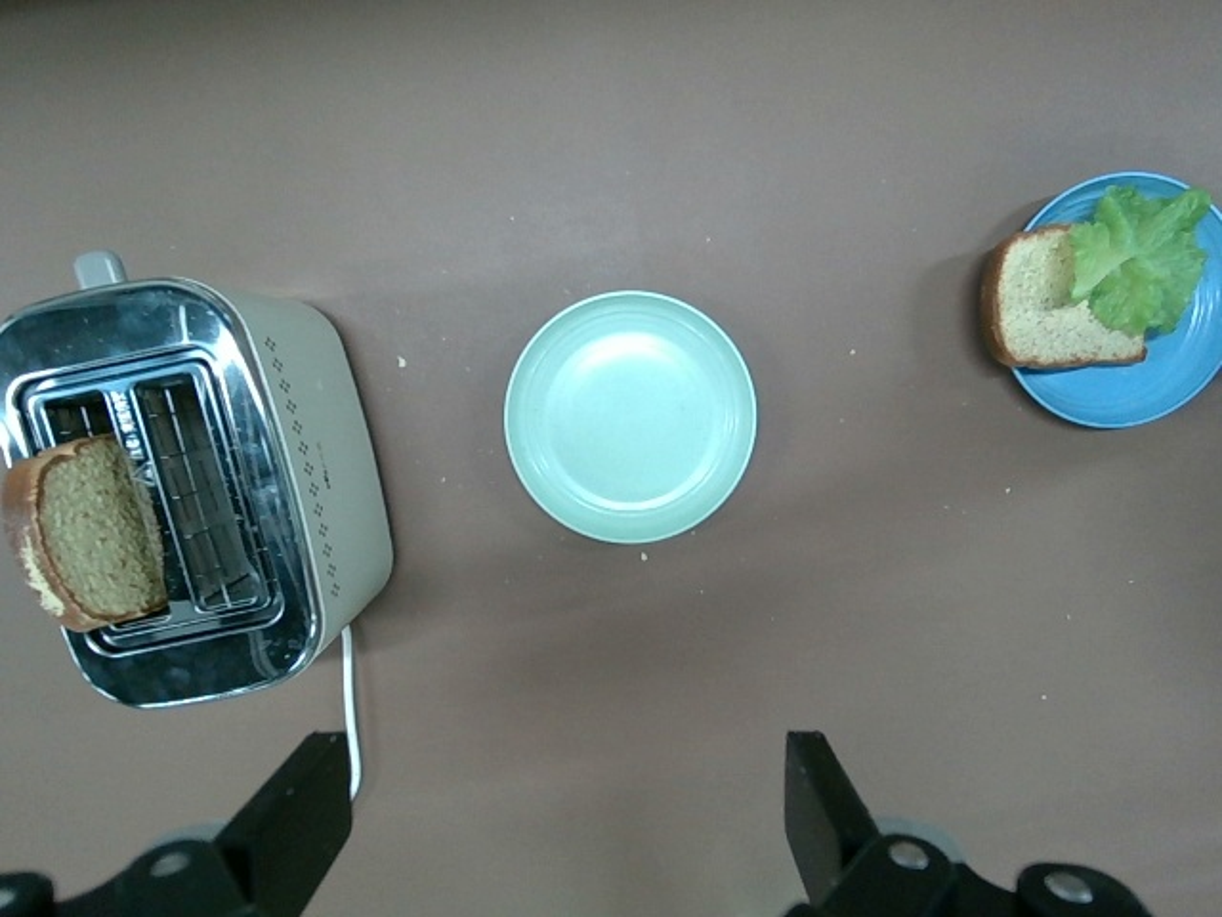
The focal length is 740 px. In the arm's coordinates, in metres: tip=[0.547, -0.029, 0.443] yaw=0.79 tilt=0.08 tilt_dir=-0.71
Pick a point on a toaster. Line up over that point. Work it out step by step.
Toaster: pixel (222, 390)
Going straight down, the gripper lands at: (601, 453)
Gap right in the image ~ -0.210 m
Gap up in the image ~ 0.067 m
Image right, in the arm's axes = (cos(yaw), sin(yaw)) = (cos(0.79), sin(0.79)) = (0.704, 0.710)
Image up, in the arm's axes = (-sin(yaw), cos(yaw)) = (-0.710, 0.704)
Move = gap right * image right + gap up * image up = -0.210 * (0.704, 0.710) + 0.067 * (-0.710, 0.704) = (-0.195, -0.102) m
New position = tip + move = (0.547, -0.029) + (-0.195, -0.102) = (0.352, -0.131) m
Length of the move = sqrt((-0.195)**2 + (-0.102)**2) = 0.220 m
Lined up already (within 0.02 m)? 0.220 >= 0.02, so no
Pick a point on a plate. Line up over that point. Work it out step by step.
Plate: pixel (631, 400)
Going straight down, the gripper lands at: (601, 453)
Gap right in the image ~ 0.024 m
Gap up in the image ~ 0.044 m
Image right, in the arm's axes = (cos(yaw), sin(yaw)) = (cos(0.79), sin(0.79)) = (0.704, 0.710)
Image up, in the arm's axes = (-sin(yaw), cos(yaw)) = (-0.710, 0.704)
Move = gap right * image right + gap up * image up = 0.024 * (0.704, 0.710) + 0.044 * (-0.710, 0.704) = (-0.014, 0.048) m
New position = tip + move = (0.547, -0.029) + (-0.014, 0.048) = (0.533, 0.019) m
Length of the move = sqrt((-0.014)**2 + 0.048**2) = 0.050 m
Lined up already (within 0.02 m)? 0.050 >= 0.02, so no
